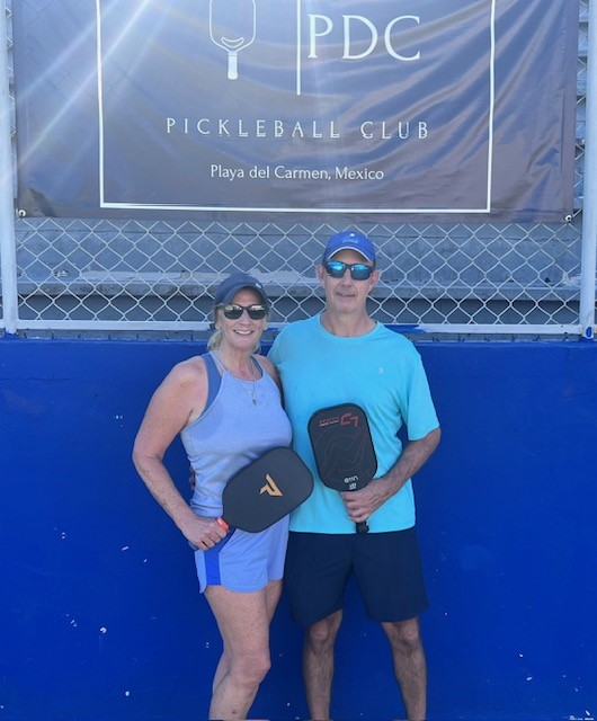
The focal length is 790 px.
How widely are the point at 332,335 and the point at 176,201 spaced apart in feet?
2.78

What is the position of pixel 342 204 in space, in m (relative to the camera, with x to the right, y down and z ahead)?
(0.17, -0.61, 3.08)

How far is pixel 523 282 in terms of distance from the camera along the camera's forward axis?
4723 mm

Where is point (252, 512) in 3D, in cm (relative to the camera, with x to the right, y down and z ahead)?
(-14, 46, 241)

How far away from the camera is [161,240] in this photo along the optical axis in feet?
14.0

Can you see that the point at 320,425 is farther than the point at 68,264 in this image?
No

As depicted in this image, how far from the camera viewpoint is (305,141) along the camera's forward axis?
120 inches

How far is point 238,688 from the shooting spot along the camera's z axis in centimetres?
252

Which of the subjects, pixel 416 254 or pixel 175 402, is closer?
pixel 175 402

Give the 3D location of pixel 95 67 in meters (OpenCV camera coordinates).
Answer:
(-0.76, -1.10, 2.98)

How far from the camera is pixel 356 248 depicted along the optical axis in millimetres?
2646

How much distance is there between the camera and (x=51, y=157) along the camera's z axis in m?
3.02

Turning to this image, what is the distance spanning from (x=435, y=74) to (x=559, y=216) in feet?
2.44

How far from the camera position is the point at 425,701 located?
2.83m

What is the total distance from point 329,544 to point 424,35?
6.31 feet

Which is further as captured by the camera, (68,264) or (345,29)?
(68,264)

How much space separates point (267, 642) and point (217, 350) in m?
0.95

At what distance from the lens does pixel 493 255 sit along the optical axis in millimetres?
4324

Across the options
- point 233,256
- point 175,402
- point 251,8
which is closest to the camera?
point 175,402

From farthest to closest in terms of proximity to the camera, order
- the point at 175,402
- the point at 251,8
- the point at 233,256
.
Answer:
the point at 233,256, the point at 251,8, the point at 175,402

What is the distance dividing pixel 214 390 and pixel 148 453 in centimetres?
29

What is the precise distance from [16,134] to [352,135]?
1.28 m

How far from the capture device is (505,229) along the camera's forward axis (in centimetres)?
451
